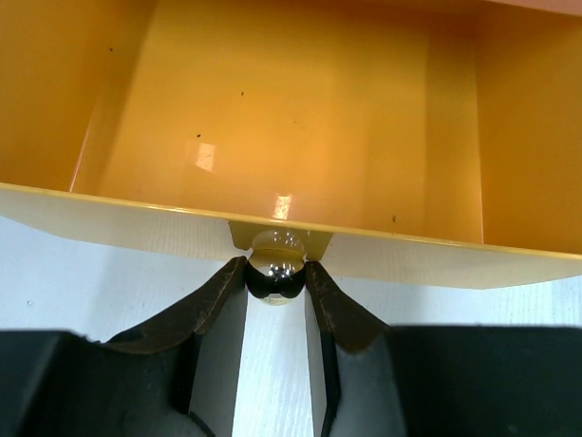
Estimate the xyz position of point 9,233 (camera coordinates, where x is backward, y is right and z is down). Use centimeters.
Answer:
(-26.0, -20.0, 1.1)

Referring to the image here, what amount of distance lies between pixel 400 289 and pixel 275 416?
12.5 centimetres

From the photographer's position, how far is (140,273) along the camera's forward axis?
10.27 inches

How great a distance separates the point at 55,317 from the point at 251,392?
142 mm

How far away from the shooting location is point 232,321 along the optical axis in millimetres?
113

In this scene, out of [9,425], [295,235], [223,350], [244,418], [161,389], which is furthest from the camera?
[244,418]

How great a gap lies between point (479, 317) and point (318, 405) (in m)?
0.23

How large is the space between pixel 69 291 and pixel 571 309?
370 mm

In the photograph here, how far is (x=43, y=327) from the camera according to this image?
0.25 meters

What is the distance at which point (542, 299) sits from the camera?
281mm

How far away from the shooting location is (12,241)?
25.8 cm

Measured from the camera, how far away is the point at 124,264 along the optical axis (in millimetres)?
261

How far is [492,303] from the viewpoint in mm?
277

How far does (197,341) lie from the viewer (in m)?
0.07

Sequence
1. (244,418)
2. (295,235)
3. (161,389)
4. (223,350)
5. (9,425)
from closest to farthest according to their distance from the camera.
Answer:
(9,425), (161,389), (223,350), (295,235), (244,418)

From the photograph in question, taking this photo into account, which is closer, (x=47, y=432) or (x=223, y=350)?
(x=47, y=432)

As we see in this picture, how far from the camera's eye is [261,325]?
0.849 ft

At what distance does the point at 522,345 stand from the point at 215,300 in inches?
3.10

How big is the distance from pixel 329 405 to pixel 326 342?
0.038 feet

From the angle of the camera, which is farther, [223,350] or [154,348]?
[223,350]

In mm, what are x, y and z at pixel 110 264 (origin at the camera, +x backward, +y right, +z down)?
(-260, -128, 33)

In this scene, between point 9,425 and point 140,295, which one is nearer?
point 9,425

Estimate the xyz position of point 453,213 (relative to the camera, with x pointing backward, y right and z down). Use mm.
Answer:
(-266, 117, -4)
